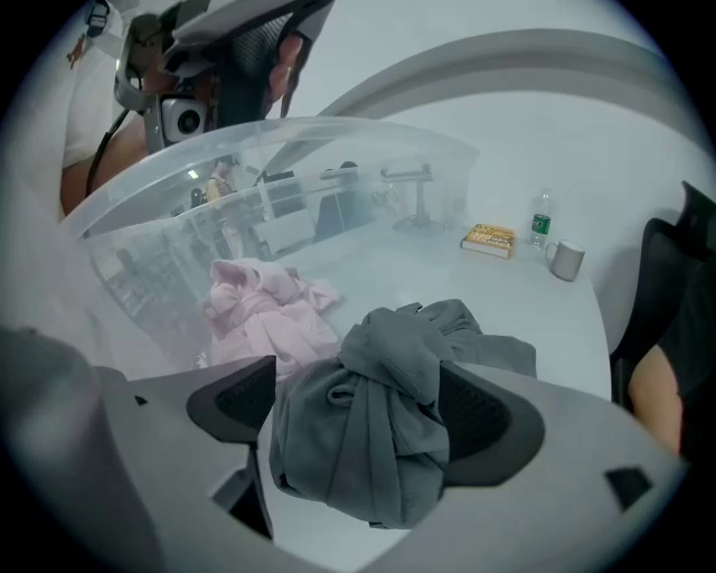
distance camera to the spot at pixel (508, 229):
0.53 m
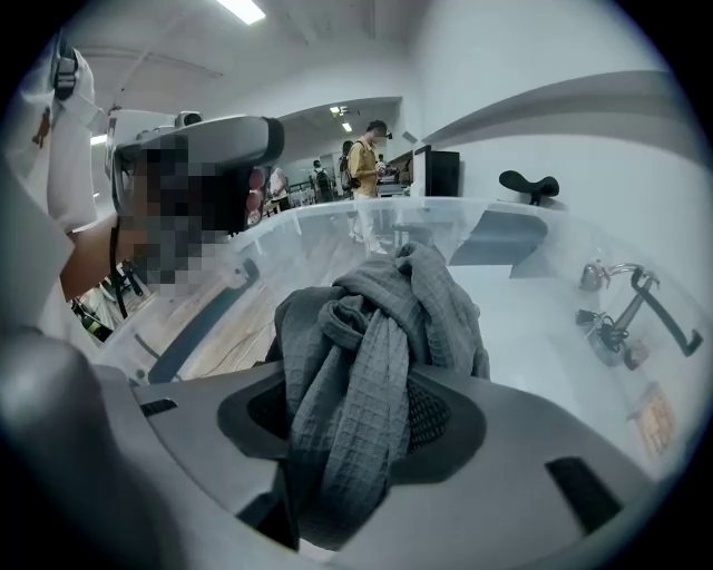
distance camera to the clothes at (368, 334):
0.09 m
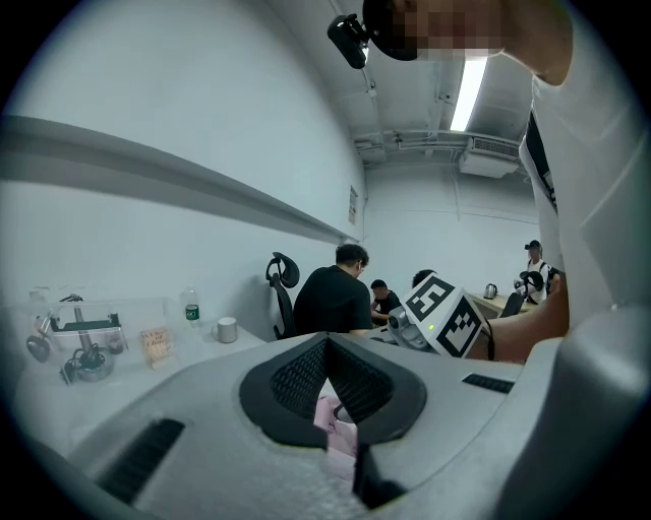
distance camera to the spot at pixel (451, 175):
2.25 m
